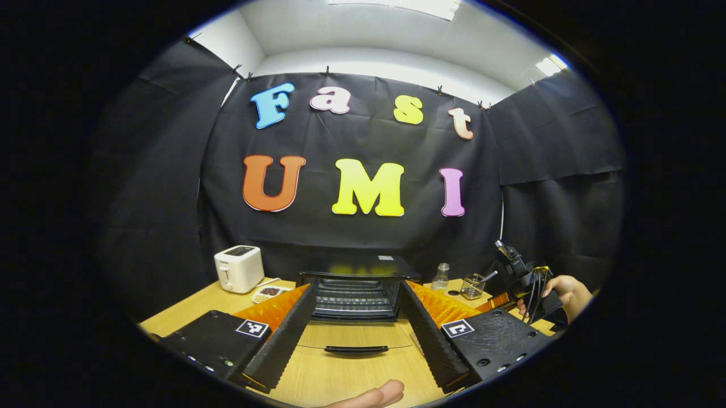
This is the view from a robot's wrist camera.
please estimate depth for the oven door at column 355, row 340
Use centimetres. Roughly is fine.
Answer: approximately 34 centimetres
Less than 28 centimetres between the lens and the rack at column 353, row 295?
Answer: nope
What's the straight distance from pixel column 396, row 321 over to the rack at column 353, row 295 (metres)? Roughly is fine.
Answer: approximately 0.18 metres
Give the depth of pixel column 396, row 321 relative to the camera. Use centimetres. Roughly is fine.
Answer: approximately 39 centimetres
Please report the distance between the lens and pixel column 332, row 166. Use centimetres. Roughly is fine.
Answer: approximately 80 centimetres
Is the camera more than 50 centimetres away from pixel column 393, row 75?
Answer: yep
